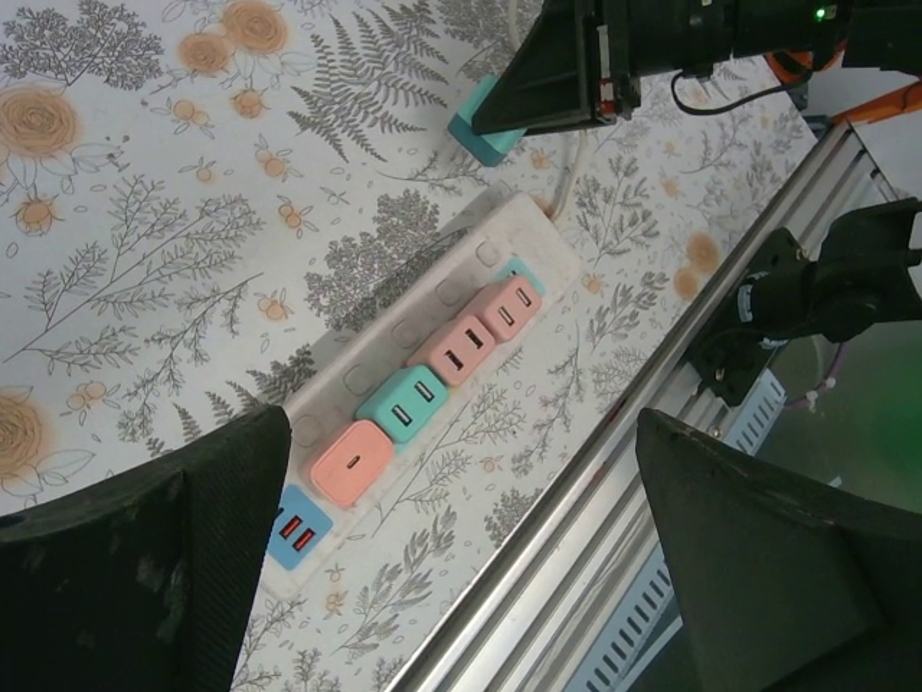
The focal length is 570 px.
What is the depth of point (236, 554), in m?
0.12
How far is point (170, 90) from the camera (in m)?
0.34
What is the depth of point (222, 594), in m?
0.11
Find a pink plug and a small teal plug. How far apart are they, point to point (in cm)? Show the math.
Pink plug: pixel (353, 462), depth: about 28.4 cm
Small teal plug: pixel (487, 147), depth: about 39.3 cm
Difference across the image: about 21.0 cm
Depth difference = 39.3 - 28.4 = 10.9 cm
Total distance = sqrt(difference across the image^2 + depth difference^2) = sqrt(21.0^2 + 10.9^2) = 23.7 cm
